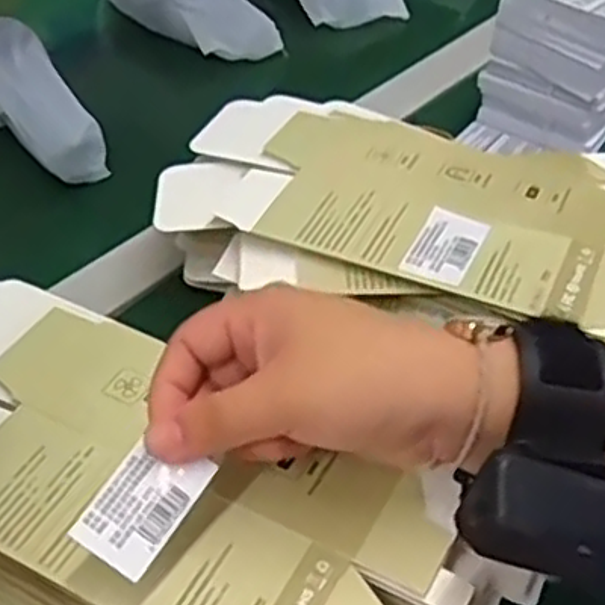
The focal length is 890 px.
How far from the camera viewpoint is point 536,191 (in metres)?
0.470

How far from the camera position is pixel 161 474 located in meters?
0.323

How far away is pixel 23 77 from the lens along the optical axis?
58.5 cm

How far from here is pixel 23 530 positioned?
0.347 metres

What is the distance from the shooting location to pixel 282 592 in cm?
32.5

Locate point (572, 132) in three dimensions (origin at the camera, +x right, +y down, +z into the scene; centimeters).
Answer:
(19.2, -12.0, 63.7)

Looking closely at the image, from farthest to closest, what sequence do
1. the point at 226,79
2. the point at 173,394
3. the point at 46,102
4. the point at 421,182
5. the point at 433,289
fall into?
the point at 226,79
the point at 46,102
the point at 421,182
the point at 433,289
the point at 173,394

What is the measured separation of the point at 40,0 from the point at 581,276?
1.081m

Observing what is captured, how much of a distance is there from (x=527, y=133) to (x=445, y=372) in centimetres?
40.2

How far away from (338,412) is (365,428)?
1.2 centimetres

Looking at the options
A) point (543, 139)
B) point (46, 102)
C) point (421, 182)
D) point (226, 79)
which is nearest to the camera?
point (421, 182)

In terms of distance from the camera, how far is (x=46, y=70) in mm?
590

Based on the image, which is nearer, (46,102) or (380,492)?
(380,492)

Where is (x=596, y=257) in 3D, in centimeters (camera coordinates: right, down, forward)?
(14.1, -2.1, 42.9)

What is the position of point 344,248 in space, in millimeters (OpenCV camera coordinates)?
(20, -26, 433)

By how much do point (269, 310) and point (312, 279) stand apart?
11.1cm

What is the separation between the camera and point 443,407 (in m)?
0.302

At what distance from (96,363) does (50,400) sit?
1.09 inches

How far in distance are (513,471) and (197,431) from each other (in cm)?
11.0

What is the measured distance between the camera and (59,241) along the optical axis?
60.5cm

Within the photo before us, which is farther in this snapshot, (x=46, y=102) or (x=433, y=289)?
(x=46, y=102)

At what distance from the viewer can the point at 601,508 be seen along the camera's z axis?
0.916ft

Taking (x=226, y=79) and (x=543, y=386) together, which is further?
(x=226, y=79)
